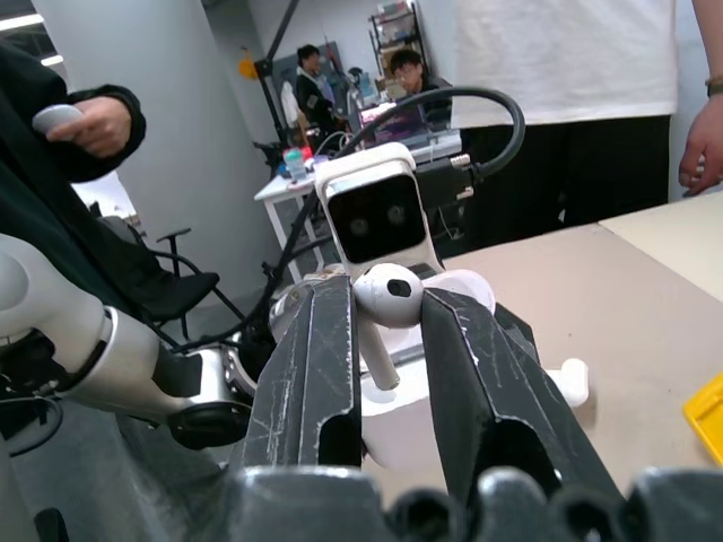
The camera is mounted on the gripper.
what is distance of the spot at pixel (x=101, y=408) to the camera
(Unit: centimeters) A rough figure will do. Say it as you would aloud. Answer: Thirty centimetres
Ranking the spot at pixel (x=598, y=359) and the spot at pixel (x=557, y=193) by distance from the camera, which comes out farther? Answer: The spot at pixel (x=557, y=193)
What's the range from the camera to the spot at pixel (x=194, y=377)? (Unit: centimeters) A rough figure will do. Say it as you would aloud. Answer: Thirty-three centimetres
